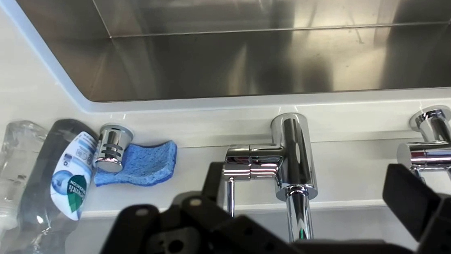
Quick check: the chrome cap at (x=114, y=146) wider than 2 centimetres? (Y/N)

Y

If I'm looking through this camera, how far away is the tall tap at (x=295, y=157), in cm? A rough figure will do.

Looks like 38 centimetres.

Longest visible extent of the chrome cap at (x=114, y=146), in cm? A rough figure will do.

About 7 centimetres.

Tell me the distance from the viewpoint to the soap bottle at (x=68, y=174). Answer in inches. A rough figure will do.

I'd say 15 inches.

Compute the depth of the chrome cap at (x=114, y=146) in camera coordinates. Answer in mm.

Approximately 402 millimetres.

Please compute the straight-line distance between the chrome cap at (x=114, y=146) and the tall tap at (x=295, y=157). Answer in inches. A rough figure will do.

They're about 9 inches apart.

